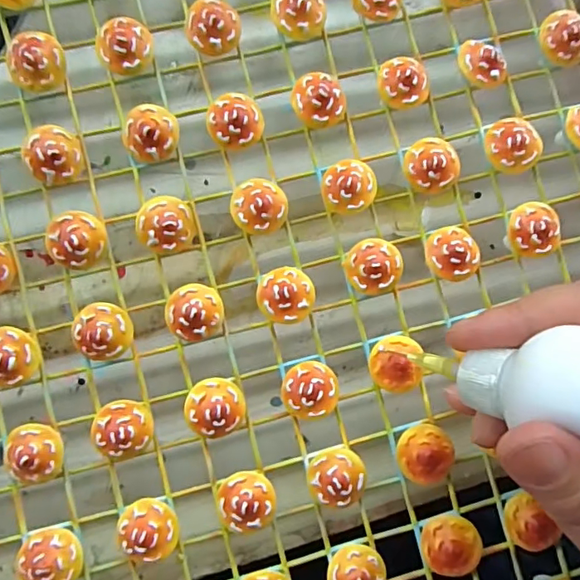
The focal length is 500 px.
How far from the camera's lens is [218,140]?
0.586 feet

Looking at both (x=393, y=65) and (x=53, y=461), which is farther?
(x=393, y=65)

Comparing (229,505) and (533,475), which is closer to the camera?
(533,475)

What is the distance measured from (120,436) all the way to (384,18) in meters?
0.175

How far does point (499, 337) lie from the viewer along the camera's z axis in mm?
138

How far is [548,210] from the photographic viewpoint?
18.4cm

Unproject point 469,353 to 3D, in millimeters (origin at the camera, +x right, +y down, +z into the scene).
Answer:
(51, 18, 143)

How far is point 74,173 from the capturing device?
17.7 cm

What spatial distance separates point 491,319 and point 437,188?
0.063 meters

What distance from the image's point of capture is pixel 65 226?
0.170 metres

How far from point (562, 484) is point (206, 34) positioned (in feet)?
0.571

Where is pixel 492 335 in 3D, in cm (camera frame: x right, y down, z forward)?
(5.6, 1.3, 13.9)

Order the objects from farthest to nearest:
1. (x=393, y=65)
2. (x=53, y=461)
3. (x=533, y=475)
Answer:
(x=393, y=65), (x=53, y=461), (x=533, y=475)

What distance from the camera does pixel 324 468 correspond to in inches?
6.73

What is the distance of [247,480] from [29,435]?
2.85 inches

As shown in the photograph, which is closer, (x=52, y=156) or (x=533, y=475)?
(x=533, y=475)

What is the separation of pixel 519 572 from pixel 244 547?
10.2 cm

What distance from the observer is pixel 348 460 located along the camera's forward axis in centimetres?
17.1

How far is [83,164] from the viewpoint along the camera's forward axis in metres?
0.179

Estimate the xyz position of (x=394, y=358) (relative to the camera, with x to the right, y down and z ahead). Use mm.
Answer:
(36, 24, 174)

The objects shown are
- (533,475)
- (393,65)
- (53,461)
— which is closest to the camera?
(533,475)

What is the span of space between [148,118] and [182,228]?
1.57 inches

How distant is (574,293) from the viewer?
0.132m
